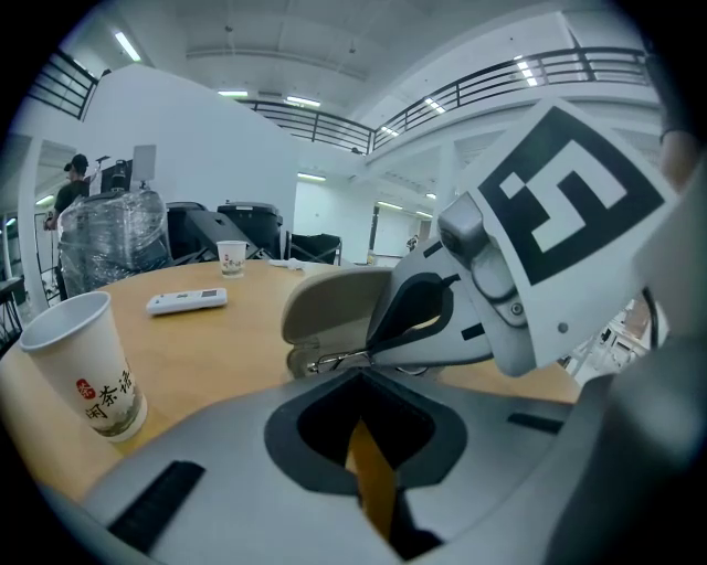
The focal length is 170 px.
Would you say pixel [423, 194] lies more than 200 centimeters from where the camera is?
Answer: Yes
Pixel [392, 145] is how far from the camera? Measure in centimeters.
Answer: About 246.9 centimeters
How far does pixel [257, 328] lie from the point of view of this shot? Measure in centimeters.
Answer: About 19.7 centimeters
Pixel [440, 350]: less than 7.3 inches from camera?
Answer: Yes
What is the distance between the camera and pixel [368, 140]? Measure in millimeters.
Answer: About 3289 millimeters
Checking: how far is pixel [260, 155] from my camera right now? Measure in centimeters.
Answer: About 155.5 centimeters
